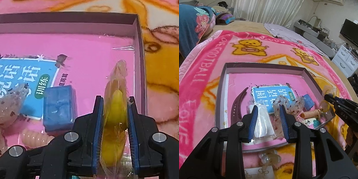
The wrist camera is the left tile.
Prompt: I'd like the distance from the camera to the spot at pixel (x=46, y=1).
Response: 34.3 cm

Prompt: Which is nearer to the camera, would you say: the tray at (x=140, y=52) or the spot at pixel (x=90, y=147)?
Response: The spot at pixel (x=90, y=147)

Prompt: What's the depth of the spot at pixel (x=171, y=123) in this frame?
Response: 17.3 cm

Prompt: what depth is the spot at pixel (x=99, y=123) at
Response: 9.0 cm

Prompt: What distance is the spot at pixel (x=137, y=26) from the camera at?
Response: 22.0 cm

